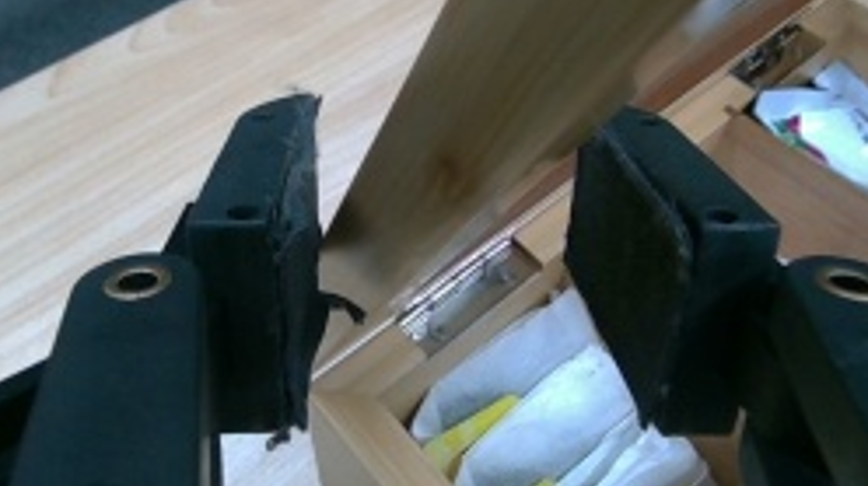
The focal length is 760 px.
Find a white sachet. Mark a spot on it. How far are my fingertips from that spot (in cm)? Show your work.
Where the fingertips would meet: at (463, 195), depth ≈ 11.2 cm
White sachet: at (505, 368), depth ≈ 19.9 cm
Forward = object depth - fingertip depth = 19.9 - 11.2 = 8.7 cm
Right of the fingertips ≈ 1.9 cm
Down from the fingertips ≈ 4.7 cm
Straight-line distance = √(forward² + right² + down²) = √(8.7² + 1.9² + 4.7²) = 10.1 cm
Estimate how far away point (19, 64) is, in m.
1.284
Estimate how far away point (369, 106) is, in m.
0.328
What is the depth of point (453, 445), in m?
0.191
